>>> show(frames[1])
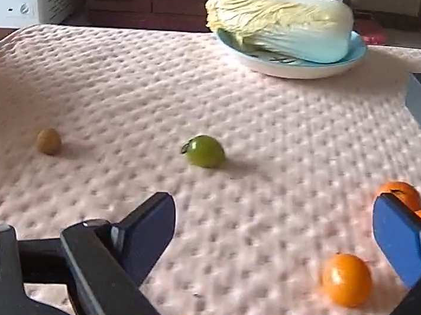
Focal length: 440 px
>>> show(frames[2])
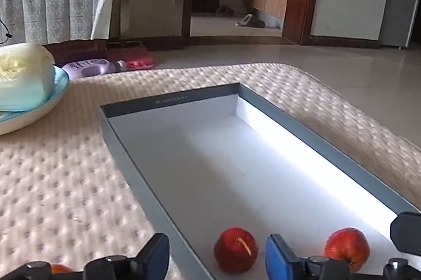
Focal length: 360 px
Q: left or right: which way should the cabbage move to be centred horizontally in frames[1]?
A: Left
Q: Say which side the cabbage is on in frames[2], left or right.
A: Left
